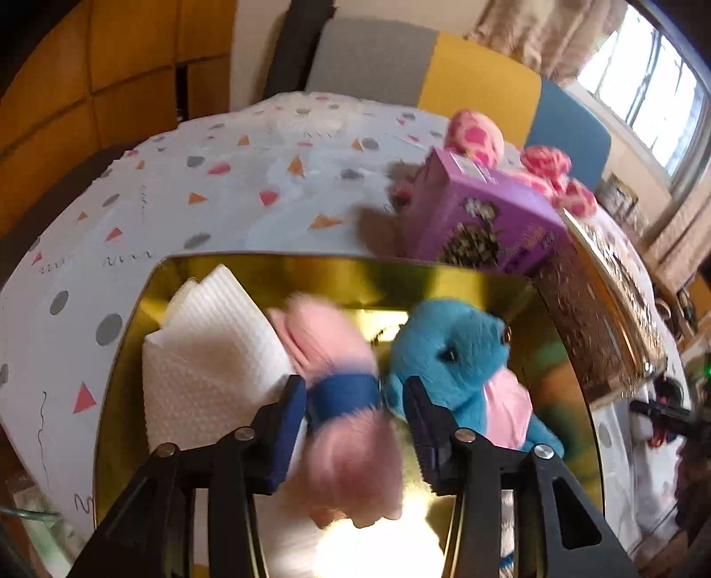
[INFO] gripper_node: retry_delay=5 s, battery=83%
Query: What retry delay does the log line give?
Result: 5 s
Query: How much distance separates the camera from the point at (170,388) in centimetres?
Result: 10.9cm.
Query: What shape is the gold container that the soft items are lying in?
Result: It is roughly rectangular with rounded corners.
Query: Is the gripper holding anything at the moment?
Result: The gripper's jaws are open and don't appear to be holding anything.
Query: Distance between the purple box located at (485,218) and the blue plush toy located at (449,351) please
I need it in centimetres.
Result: 10.2cm.
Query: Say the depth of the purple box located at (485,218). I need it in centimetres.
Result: 16.7cm.
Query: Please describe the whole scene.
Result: A black gripper reaches over a shiny gold container holding a blue plush toy, a soft pink item with a blue band, and something white and textured. The container is on a table with a white covering patterned with coloured shapes and squiggles, and a purple box sits behind it. In the background there are wooden panels, a seat back in grey, yellow and blue, and a bright window with curtains.
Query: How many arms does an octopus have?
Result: An octopus has eight arms.
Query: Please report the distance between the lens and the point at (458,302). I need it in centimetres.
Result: 15.0cm.
